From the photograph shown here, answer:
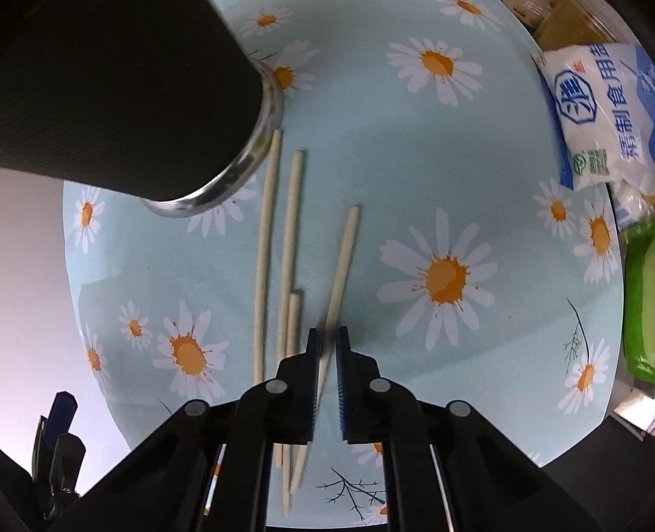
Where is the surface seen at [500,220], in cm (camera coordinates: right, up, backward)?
(9.2, 2.5, -11.5)

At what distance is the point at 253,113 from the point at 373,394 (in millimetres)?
135

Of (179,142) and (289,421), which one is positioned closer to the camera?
(289,421)

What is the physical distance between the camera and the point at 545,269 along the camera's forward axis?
11.2 cm

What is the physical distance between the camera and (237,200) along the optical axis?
132 mm

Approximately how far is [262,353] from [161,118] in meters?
0.123

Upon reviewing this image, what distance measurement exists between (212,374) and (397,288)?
0.391 feet

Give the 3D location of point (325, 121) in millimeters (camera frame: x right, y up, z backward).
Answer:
(-1, 78, -125)

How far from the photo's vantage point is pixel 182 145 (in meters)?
0.088

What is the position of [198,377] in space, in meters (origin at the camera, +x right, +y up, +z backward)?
(-0.082, -0.071, -0.140)

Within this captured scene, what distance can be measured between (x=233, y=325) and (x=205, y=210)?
0.220 feet

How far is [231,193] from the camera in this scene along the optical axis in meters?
0.132

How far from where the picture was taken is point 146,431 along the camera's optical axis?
0.499 ft

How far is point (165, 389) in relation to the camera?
5.71 inches

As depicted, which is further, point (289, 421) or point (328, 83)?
point (328, 83)

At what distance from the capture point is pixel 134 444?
6.18 inches

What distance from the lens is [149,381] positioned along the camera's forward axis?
147 mm

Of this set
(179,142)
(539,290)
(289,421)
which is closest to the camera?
(289,421)

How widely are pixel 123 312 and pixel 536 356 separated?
283mm

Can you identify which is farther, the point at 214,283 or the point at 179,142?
the point at 214,283

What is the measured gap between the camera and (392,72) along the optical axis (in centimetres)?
11.8

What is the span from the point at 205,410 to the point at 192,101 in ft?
0.350

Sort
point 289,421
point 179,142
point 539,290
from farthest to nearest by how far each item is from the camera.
point 539,290 > point 179,142 > point 289,421
